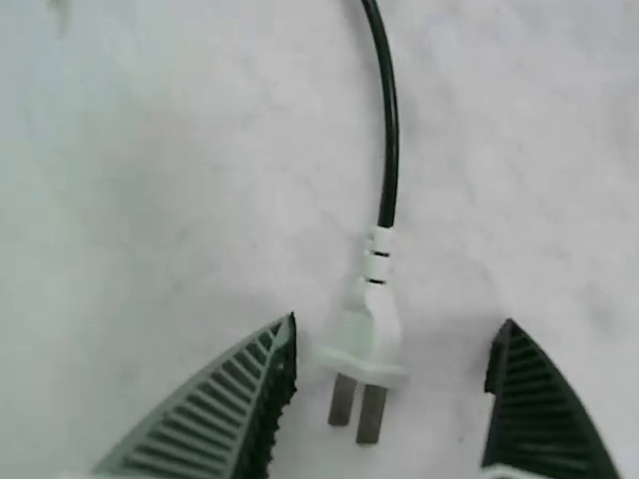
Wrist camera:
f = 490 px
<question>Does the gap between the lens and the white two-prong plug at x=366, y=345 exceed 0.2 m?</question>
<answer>Nope.</answer>
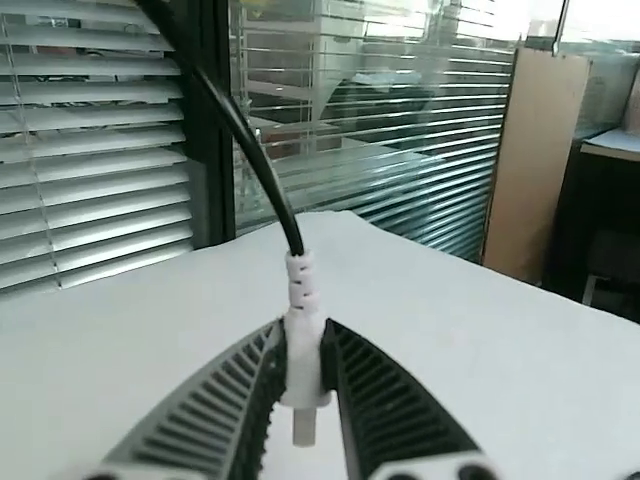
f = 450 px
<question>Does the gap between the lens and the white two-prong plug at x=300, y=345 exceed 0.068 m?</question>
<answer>Yep.</answer>
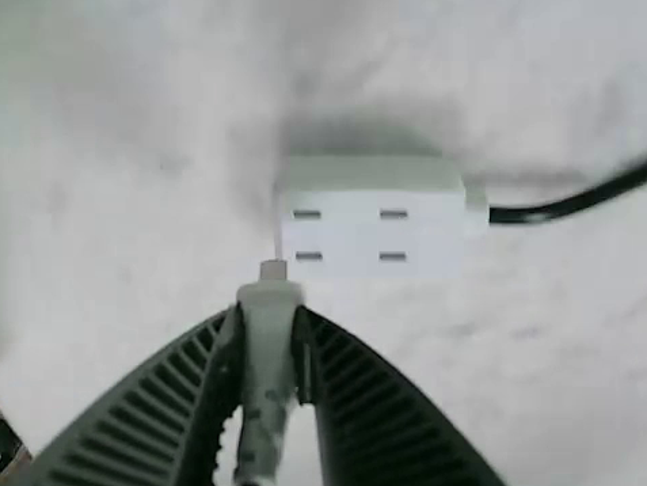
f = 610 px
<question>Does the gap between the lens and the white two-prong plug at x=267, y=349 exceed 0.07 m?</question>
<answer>Yep.</answer>
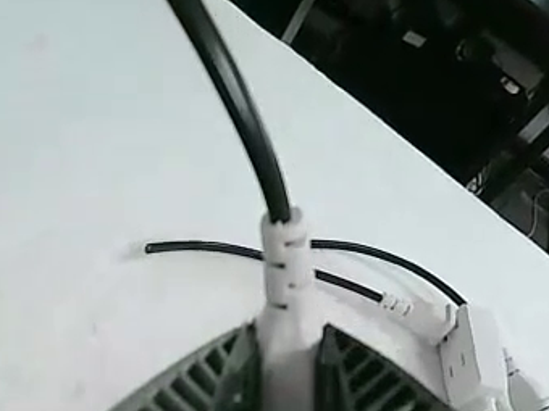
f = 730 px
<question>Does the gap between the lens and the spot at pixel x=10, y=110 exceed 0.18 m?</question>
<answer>Yep.</answer>
